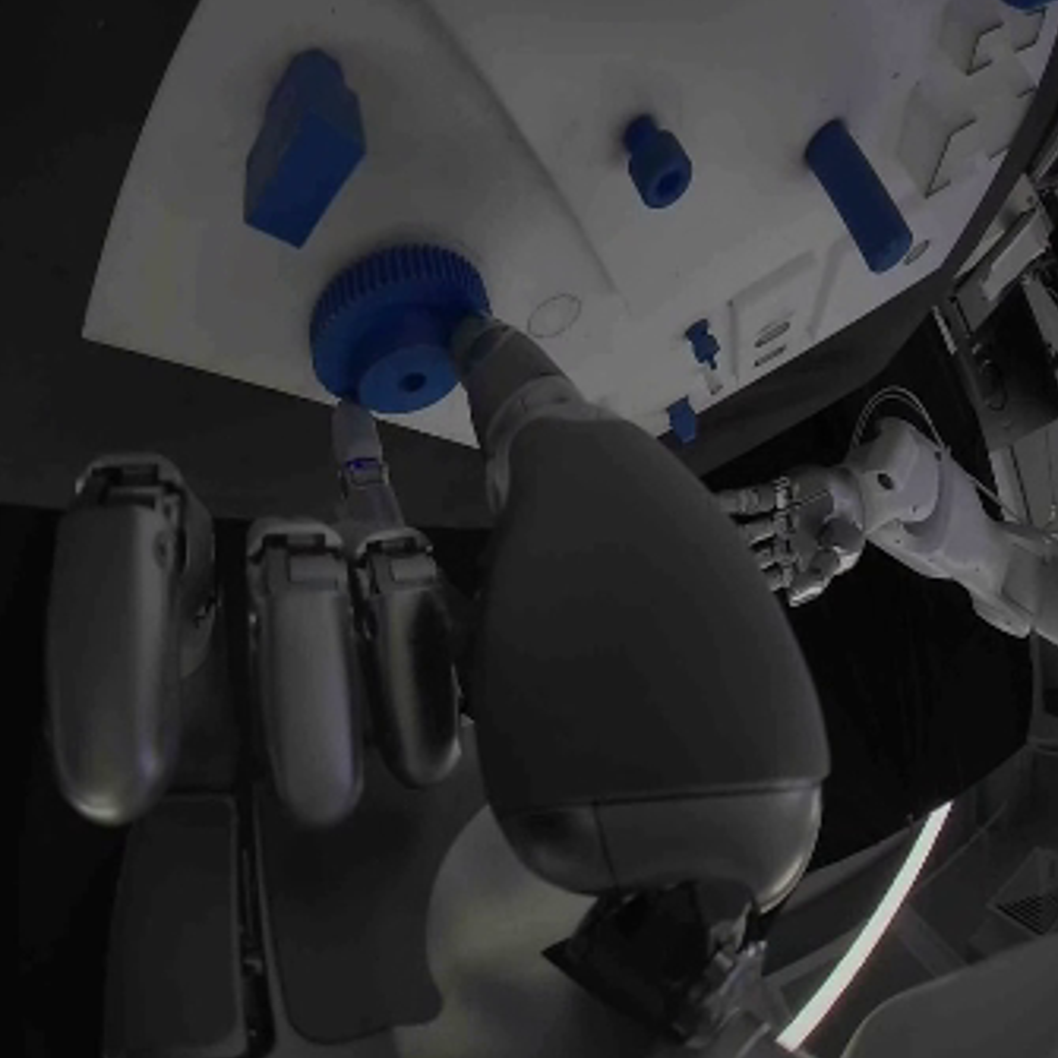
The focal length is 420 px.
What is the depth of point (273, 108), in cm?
6.5
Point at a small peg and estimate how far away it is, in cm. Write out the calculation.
Position in the image: (655, 159)
Edges: (632, 124), (678, 200)
Apparent span = sqrt((678 - 632)^2 + (200 - 124)^2) = 89 px
Actual span ≈ 1.7 cm
Distance = focal length * actual span / apparent span = 420 * 1.7 / 89 = 8.0 cm
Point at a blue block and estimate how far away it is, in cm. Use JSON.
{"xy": [301, 150], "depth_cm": 5.6}
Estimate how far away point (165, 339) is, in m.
0.108
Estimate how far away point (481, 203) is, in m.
0.108
